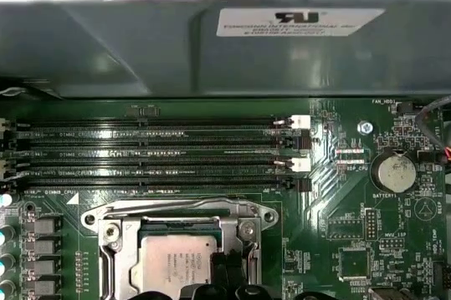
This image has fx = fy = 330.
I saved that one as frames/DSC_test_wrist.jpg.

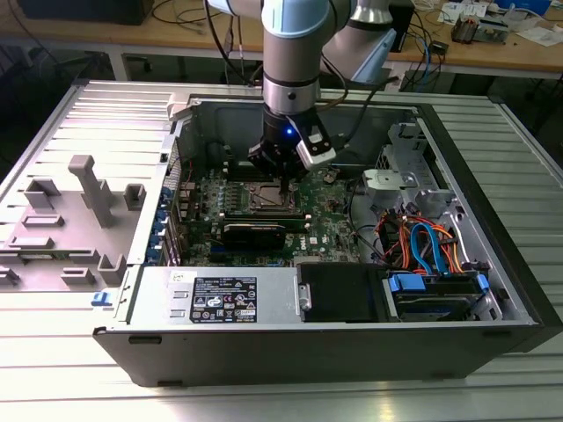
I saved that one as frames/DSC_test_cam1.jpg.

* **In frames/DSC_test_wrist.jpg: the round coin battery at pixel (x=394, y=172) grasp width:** 2.0 cm
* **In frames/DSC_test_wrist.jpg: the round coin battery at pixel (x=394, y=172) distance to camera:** 17.0 cm
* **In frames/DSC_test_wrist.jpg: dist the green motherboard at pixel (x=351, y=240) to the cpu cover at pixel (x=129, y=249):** 11.7 cm
